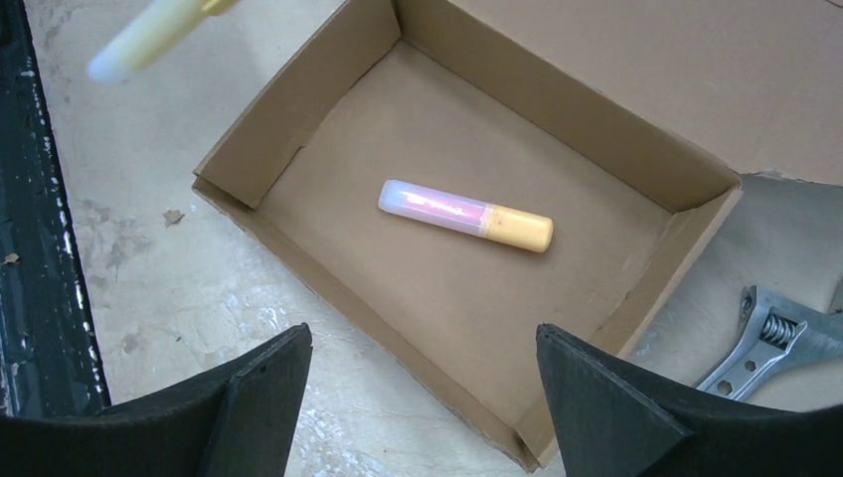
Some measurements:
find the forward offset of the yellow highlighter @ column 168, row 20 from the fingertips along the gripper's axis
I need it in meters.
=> I'd say 0.127 m.
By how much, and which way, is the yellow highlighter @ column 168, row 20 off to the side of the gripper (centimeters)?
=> That's 11.8 cm left.
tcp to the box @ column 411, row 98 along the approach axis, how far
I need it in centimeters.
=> About 22.4 cm, forward only.
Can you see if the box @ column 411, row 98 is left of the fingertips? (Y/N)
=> Y
